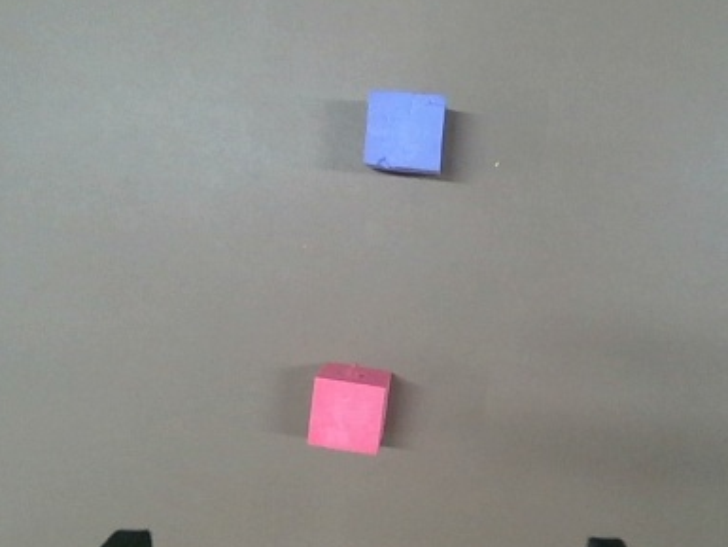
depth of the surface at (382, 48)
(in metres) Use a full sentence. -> The surface at (382, 48) is at a depth of 0.642 m.
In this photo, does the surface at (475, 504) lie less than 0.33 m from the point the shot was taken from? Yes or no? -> No
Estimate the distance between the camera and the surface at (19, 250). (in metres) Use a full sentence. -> The range from the camera to the surface at (19, 250) is 0.690 m.
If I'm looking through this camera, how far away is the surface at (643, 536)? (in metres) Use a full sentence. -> The surface at (643, 536) sits 0.651 m from the camera.
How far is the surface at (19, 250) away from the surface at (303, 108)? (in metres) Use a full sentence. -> The actual distance between the surface at (19, 250) and the surface at (303, 108) is close to 0.291 m.
